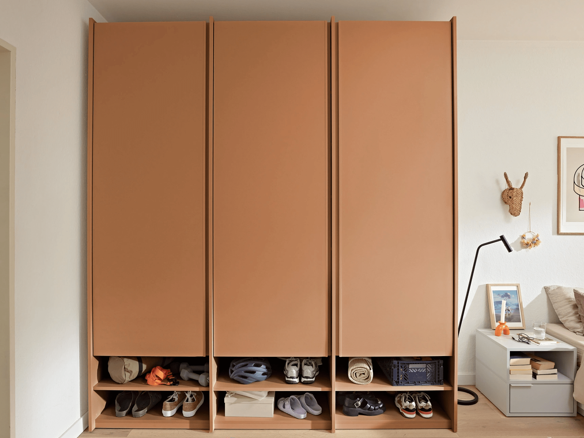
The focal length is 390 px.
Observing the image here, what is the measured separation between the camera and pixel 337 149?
2380mm

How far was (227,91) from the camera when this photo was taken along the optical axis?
2369 mm

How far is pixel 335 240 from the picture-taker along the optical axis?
7.77 ft

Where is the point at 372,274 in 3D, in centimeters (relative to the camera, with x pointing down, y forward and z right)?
(34, 237, 49)

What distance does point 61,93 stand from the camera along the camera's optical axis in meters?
2.18

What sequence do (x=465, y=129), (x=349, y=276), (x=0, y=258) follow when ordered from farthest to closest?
1. (x=465, y=129)
2. (x=349, y=276)
3. (x=0, y=258)

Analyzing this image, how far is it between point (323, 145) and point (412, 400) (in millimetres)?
1709

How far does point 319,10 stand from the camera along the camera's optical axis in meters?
2.54

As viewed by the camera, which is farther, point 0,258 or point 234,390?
point 234,390

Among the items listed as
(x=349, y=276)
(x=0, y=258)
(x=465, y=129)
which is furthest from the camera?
(x=465, y=129)

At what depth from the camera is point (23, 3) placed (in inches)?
73.4

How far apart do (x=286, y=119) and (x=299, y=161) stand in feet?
0.87

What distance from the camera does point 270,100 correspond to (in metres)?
2.37

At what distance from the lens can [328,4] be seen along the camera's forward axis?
8.11 ft

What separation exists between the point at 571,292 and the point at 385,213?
5.62 feet

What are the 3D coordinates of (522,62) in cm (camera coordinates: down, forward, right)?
(-121, 300, 178)

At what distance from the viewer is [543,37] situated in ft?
9.66

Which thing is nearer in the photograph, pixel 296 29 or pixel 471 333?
pixel 296 29

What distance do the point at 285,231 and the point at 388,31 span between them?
1.37 meters

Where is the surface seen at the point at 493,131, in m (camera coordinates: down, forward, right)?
(-0.68, 3.02, 1.56)

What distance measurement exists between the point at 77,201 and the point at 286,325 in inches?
57.6

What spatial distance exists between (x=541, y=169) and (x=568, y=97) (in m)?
0.59
